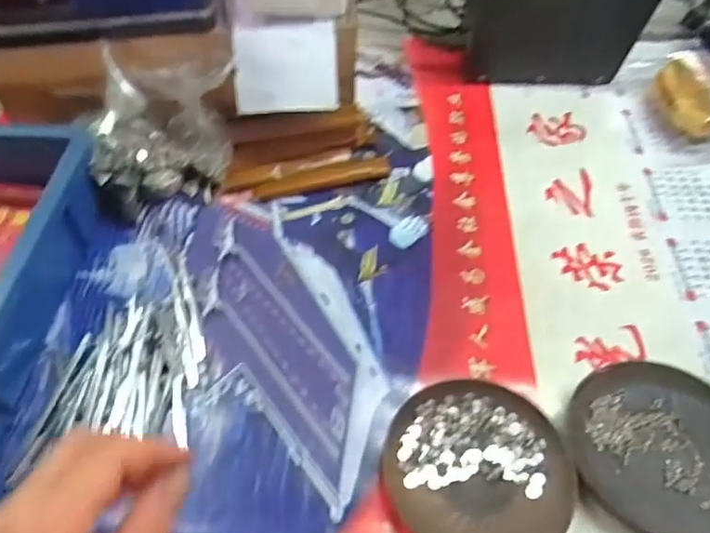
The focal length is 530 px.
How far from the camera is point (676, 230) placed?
0.47 meters

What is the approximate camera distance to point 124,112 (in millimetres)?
453

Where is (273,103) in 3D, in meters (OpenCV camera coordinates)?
(-0.070, -0.136, 0.457)

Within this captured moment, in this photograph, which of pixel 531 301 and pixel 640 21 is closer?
pixel 531 301

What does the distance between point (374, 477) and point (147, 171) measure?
0.32 meters

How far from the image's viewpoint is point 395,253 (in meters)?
0.45

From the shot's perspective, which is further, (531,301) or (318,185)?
(318,185)

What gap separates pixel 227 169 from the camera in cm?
48.4

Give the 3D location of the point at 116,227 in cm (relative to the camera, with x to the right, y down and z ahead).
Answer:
(-20.8, -3.3, 45.4)

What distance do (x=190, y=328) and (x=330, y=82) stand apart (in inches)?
9.21

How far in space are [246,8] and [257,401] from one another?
1.059ft

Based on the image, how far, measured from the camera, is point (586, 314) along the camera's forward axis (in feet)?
1.35

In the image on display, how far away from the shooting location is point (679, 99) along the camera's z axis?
1.729 ft

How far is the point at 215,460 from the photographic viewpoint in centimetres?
33.6

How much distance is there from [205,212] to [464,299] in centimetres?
23.8

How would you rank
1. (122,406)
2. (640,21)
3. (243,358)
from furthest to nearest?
(640,21)
(243,358)
(122,406)

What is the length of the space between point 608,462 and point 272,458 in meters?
0.22

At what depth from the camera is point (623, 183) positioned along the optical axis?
49.7 centimetres

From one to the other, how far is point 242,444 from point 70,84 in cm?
41.4

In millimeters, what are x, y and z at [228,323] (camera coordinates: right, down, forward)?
(-99, 45, 401)

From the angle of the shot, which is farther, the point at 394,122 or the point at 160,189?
the point at 394,122

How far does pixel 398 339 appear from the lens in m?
0.40

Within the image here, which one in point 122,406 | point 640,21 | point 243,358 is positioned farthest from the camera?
point 640,21
